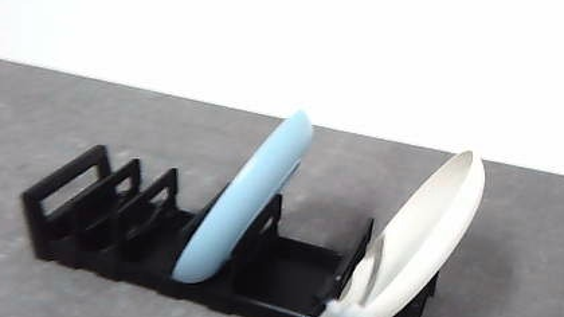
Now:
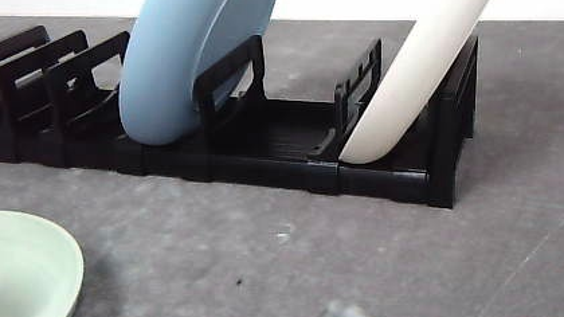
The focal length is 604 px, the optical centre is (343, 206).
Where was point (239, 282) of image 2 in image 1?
out of view
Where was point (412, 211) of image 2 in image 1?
out of view
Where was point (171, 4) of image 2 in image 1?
[227, 220]
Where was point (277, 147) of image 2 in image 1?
[283, 285]
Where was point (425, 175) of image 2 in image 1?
out of view
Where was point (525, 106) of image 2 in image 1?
[479, 268]
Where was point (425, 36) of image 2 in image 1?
[402, 283]
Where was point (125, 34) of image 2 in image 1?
[173, 171]
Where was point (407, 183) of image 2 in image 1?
out of view
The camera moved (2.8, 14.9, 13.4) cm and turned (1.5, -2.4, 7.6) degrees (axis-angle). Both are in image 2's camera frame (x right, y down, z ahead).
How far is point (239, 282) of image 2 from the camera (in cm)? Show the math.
Same point in image 1: out of view, so can't triangulate
Depth ~ 34.6 cm
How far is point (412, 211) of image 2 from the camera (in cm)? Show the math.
Same point in image 1: out of view, so can't triangulate
Depth ~ 39.6 cm
